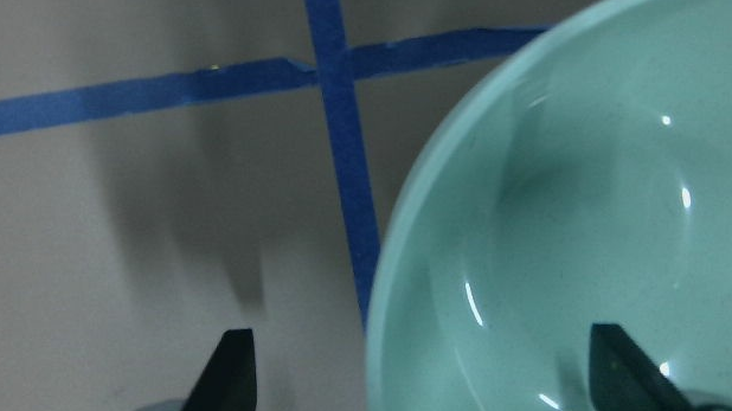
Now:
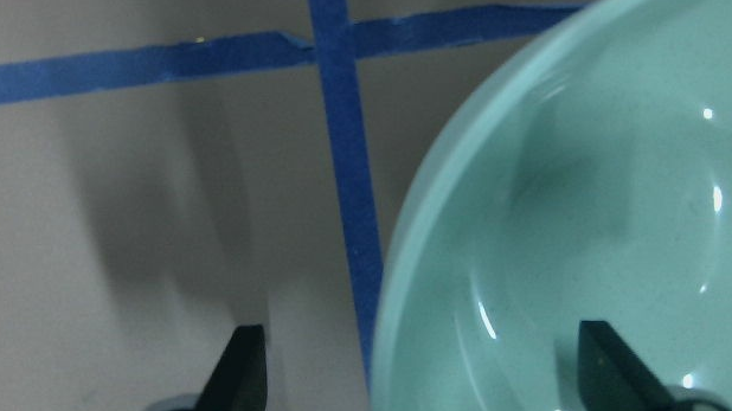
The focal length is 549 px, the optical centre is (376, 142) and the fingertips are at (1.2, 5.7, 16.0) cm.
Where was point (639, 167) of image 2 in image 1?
[616, 171]
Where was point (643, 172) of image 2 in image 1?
[621, 176]
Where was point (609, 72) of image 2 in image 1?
[585, 83]
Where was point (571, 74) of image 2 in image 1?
[551, 84]
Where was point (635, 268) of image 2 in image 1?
[617, 265]
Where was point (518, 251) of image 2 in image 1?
[507, 251]
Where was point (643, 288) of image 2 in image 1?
[626, 284]
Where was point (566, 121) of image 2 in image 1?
[547, 129]
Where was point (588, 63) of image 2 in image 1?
[566, 73]
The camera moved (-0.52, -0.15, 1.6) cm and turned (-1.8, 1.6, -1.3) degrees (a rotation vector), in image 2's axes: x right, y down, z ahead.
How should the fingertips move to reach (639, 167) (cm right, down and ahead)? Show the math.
In image 1: (616, 171)
Lens distortion: small
Corrected for the turn = (616, 171) rotated by (1.8, -1.6, 1.3) degrees = (597, 159)
Parallax in x = 597 − 639 = -42 px
Pixels from centre = 597 − 376 = 221 px
Depth = (focal length × move right − pixels from centre × move ahead) ÷ parallax = (549 × (-0.52) − 221 × 1.6) ÷ (-42) = (-285.48 − 353.6) ÷ (-42) = -639.08 ÷ (-42) = 15.2 cm
Right of the camera = (x − centre x) × depth ÷ focal length = (639 − 376) × 15.2 ÷ 549 = 7.3 cm
Down from the camera = (y − centre y) × depth ÷ focal length = (167 − 142) × 15.2 ÷ 549 = 0.7 cm
From the fingertips = (right, down, depth) − fingertips = (7.3, 0.7, 15.2) − (1.2, 5.7, 16.0) = (6.1, -5.0, -0.8) cm
Between the fingers? no
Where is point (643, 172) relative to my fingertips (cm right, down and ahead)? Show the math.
In image 1: (621, 176)
Lens distortion: small
Corrected for the turn = (621, 176) rotated by (1.8, -1.6, 1.3) degrees = (602, 164)
Parallax in x = 602 − 643 = -41 px
Pixels from centre = 602 − 376 = 226 px
Depth = (focal length × move right − pixels from centre × move ahead) ÷ parallax = (549 × (-0.52) − 226 × 1.6) ÷ (-41) = (-285.48 − 361.6) ÷ (-41) = -647.08 ÷ (-41) = 15.8 cm
Right of the camera = (x − centre x) × depth ÷ focal length = (643 − 376) × 15.8 ÷ 549 = 7.7 cm
Down from the camera = (y − centre y) × depth ÷ focal length = (172 − 142) × 15.8 ÷ 549 = 0.9 cm
From the fingertips = (right, down, depth) − fingertips = (7.7, 0.9, 15.8) − (1.2, 5.7, 16.0) = (6.5, -4.8, -0.2) cm
Between the fingers? no
